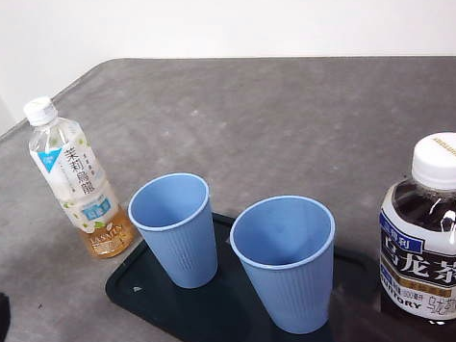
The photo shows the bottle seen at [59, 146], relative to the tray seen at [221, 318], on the left.
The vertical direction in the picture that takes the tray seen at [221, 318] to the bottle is up.
